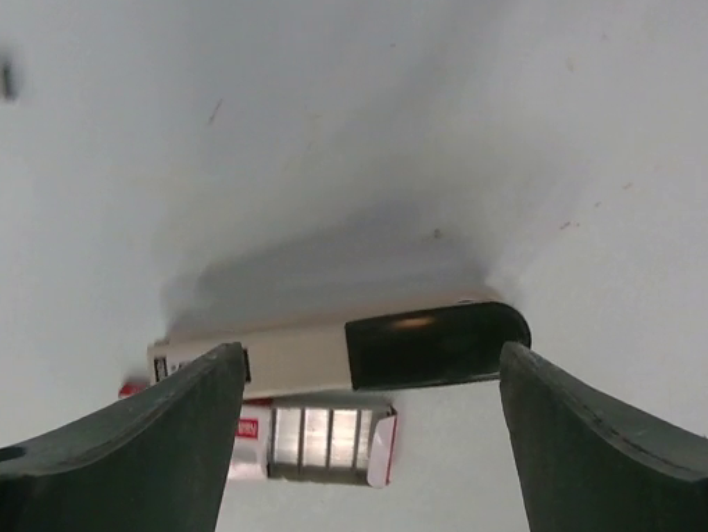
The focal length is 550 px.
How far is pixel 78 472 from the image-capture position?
67mm

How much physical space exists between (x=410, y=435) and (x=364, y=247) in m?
0.09

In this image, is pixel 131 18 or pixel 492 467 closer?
pixel 131 18

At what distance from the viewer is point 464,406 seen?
24.8cm

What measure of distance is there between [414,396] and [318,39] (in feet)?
0.51

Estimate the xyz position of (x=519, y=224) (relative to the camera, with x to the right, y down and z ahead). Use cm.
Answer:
(7.0, -1.7, 22.8)

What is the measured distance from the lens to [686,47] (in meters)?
0.21

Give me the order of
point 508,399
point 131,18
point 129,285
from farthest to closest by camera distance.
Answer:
point 129,285, point 131,18, point 508,399

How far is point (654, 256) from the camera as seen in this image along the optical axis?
9.08 inches

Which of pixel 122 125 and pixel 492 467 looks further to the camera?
pixel 492 467

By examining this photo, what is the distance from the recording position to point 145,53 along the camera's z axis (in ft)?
0.71

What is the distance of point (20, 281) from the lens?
23.5 centimetres

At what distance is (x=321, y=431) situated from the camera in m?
0.24

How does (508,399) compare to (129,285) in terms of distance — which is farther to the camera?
(129,285)

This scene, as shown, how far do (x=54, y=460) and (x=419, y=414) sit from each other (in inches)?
7.73

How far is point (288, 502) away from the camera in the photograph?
259mm

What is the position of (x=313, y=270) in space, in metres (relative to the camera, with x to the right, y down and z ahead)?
(-0.017, 0.002, 0.233)

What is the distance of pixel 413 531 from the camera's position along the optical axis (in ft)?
0.86

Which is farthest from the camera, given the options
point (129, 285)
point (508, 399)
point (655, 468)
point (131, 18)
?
point (129, 285)

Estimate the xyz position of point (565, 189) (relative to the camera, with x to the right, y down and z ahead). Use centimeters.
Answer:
(8.9, -3.2, 22.5)

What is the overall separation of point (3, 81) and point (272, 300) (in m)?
0.14

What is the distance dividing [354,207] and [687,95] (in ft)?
0.47

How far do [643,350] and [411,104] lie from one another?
0.15 meters
